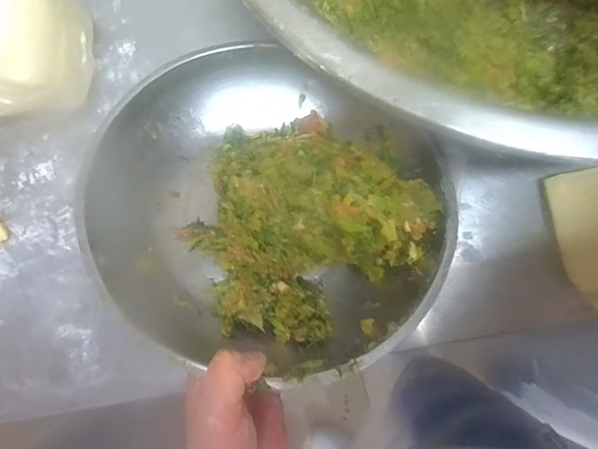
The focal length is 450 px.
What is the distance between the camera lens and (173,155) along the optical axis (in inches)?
13.88

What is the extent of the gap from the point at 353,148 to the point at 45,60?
30.3 centimetres

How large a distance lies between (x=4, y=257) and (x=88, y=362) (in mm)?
147

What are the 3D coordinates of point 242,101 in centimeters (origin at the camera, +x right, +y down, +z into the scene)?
(-4.8, -10.2, 37.1)

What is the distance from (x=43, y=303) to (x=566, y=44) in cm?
54.8

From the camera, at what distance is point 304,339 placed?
11.55 inches

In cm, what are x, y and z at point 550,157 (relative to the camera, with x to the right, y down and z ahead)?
(13.9, -3.8, 26.4)

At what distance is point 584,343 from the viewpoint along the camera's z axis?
67.6 cm

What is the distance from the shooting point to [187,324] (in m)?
0.297

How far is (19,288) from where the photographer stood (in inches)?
17.78

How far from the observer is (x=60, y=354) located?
1.440ft

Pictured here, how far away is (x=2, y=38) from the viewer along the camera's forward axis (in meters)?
0.373

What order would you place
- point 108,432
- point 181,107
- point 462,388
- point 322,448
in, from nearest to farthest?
1. point 181,107
2. point 108,432
3. point 462,388
4. point 322,448

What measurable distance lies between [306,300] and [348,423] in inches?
39.16

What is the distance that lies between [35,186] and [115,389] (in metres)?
0.230

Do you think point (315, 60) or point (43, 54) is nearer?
point (315, 60)

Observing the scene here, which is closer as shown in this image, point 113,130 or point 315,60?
point 315,60

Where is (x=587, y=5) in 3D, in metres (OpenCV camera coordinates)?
(0.245, -0.187, 0.406)

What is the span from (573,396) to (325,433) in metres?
0.649

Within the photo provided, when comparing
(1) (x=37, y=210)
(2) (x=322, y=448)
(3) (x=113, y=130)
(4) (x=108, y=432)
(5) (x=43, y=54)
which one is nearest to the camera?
(3) (x=113, y=130)

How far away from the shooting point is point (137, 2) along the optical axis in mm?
478

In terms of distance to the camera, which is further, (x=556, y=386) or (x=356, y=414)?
(x=356, y=414)

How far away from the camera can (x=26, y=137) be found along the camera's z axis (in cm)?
46.6
